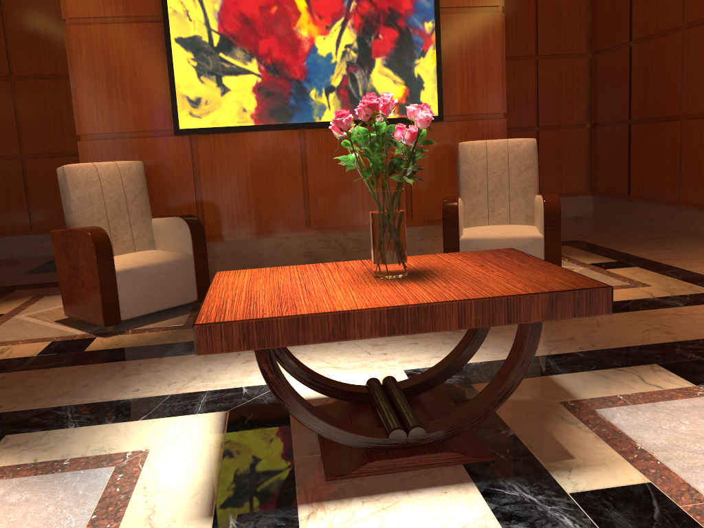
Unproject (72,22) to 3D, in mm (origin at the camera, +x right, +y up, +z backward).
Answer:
(-1959, 1523, -4269)

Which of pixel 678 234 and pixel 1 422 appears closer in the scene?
pixel 1 422

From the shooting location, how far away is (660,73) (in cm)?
586

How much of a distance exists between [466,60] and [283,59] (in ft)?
4.58

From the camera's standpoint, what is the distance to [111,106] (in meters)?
4.36

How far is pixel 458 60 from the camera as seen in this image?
465 cm

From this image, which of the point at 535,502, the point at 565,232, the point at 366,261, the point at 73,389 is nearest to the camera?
the point at 535,502

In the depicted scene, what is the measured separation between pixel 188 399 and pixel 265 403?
336 mm

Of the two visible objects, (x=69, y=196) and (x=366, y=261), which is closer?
(x=366, y=261)

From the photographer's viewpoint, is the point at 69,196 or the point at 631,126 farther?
the point at 631,126

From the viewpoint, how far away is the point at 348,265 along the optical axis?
225 cm

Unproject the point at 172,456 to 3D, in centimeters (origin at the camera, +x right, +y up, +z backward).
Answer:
(-59, -71, -199)

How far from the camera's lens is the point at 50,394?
8.51ft

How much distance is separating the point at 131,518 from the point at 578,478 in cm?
125

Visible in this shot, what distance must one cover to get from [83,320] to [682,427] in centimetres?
312

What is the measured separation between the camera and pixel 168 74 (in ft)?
14.2

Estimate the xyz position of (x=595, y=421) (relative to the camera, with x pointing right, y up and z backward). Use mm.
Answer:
(825, -616, -2069)

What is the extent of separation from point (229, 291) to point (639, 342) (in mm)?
1961

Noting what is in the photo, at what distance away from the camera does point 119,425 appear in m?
2.24

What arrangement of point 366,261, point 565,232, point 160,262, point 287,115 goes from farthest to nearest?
point 565,232
point 287,115
point 160,262
point 366,261

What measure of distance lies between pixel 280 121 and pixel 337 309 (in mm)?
3055

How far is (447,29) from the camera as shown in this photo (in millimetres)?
4610

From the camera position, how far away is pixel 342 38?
4.45m
